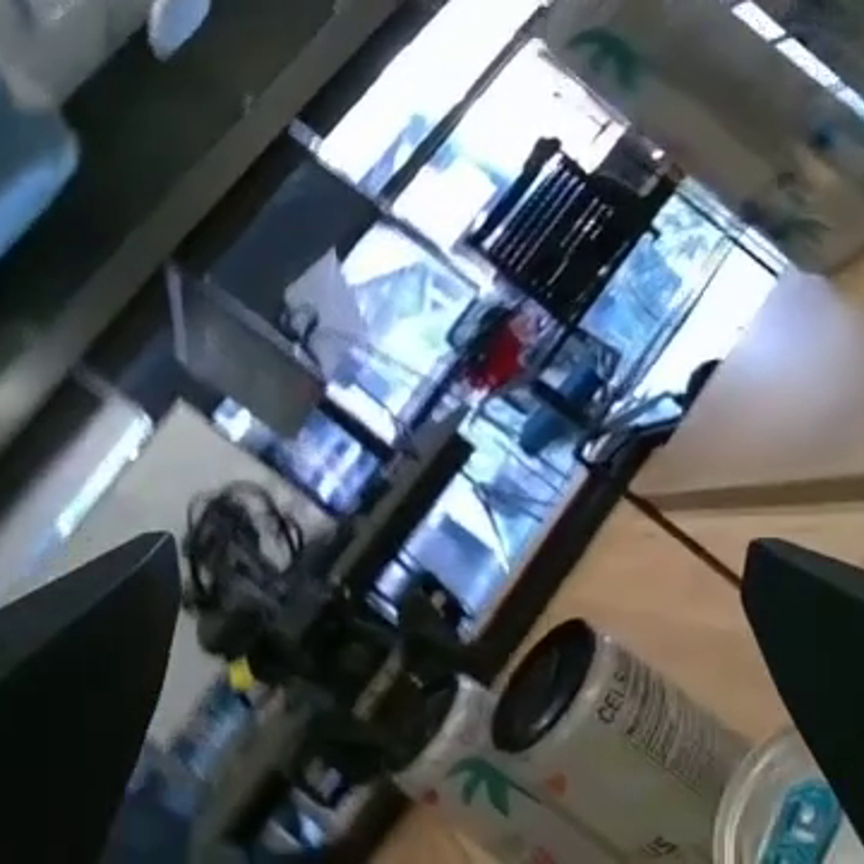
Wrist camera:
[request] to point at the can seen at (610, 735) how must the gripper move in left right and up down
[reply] right: 2.1 inches and down: 4.7 inches
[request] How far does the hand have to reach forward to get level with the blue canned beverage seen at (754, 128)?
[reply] approximately 8.4 inches
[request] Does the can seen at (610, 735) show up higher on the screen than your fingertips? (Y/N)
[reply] N
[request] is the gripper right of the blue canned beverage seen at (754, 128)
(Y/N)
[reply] N
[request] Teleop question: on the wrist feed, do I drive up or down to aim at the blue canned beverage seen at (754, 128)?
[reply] up
